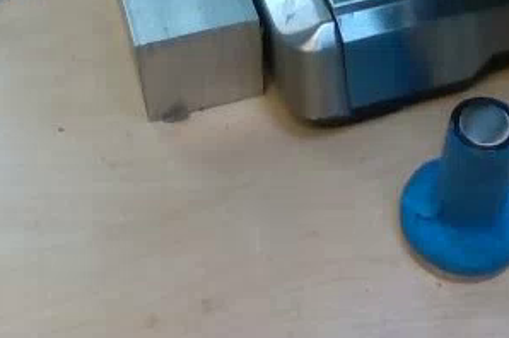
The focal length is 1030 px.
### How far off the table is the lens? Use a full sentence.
The lens's height over the table is 364 millimetres.

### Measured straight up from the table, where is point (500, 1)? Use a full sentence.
Point (500, 1) is 51 millimetres above the table.

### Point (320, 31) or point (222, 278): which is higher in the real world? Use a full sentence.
Of point (320, 31) and point (222, 278), point (320, 31) is higher.

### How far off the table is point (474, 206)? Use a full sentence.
Relative to the table, the height of point (474, 206) is 34 millimetres.

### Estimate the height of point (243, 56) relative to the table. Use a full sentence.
Measured up from the table, point (243, 56) is at 31 millimetres.

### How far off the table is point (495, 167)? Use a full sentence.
Point (495, 167) is 59 millimetres above the table.

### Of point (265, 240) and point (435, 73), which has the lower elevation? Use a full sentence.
The one that's lower is point (265, 240).

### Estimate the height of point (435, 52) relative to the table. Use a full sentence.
Relative to the table, the height of point (435, 52) is 35 millimetres.

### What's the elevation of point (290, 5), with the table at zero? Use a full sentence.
Relative to the table, the height of point (290, 5) is 53 millimetres.

